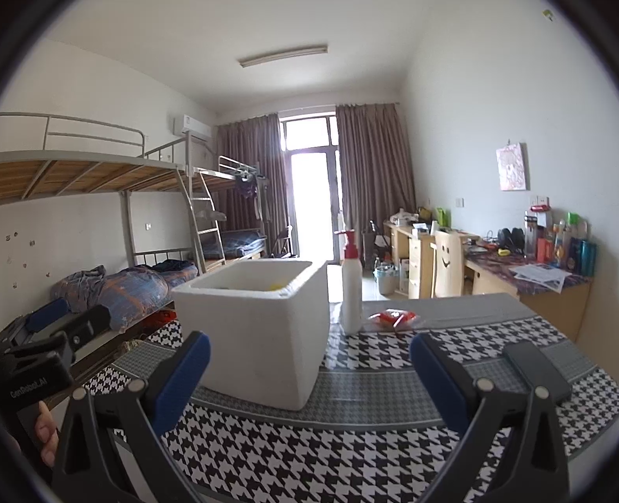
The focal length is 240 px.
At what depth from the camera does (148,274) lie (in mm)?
1346

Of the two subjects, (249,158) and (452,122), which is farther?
(249,158)

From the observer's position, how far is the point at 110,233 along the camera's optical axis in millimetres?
1883

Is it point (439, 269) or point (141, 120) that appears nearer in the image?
point (439, 269)

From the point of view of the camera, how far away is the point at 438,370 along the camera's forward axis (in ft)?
0.246

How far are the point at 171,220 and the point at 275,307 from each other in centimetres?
332.9

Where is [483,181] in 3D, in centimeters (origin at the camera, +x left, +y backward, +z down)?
(-138.4, -148.9, -58.4)

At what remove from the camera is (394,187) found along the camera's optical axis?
3.645 metres

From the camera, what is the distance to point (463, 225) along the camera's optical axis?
6.388ft

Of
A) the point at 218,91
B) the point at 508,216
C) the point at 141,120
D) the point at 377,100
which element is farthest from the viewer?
the point at 377,100

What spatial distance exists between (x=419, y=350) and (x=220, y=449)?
0.826 feet

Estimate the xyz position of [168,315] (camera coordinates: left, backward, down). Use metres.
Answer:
(1.200, -1.731, 0.527)

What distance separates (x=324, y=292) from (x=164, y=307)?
2095 millimetres

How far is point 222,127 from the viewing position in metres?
3.891

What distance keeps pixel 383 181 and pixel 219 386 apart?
12.630 ft

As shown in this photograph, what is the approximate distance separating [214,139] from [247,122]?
68.4cm

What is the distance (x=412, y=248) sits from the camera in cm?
198.2

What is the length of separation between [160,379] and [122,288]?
147.0cm

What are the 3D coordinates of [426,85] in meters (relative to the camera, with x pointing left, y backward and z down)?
(-1.420, -2.163, -2.068)

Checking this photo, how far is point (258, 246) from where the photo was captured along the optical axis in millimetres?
3652

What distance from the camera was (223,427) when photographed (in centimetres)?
22.3

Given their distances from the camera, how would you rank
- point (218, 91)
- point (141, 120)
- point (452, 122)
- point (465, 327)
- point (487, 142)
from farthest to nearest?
1. point (218, 91)
2. point (141, 120)
3. point (452, 122)
4. point (487, 142)
5. point (465, 327)

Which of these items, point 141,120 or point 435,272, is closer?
point 435,272
